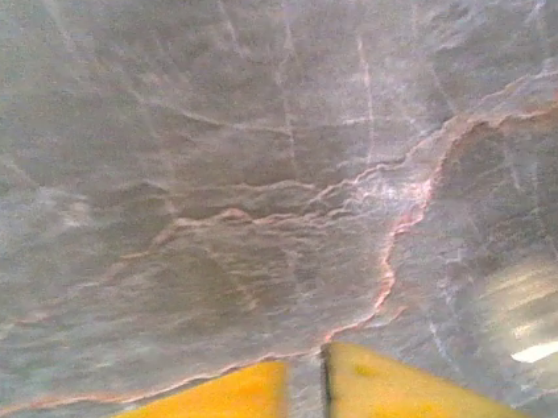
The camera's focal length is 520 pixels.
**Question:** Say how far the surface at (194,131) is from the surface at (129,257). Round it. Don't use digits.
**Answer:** three centimetres

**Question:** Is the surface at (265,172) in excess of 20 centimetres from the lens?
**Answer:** no

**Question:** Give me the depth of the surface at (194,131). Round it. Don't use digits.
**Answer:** nine centimetres

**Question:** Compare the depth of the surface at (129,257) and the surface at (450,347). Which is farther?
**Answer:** the surface at (450,347)

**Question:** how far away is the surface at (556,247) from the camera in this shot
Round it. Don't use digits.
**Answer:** eleven centimetres

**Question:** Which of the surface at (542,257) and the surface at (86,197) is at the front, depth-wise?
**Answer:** the surface at (86,197)

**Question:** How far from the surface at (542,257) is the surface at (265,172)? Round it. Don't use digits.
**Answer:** six centimetres

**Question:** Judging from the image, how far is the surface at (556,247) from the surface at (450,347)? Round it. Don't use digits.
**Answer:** three centimetres

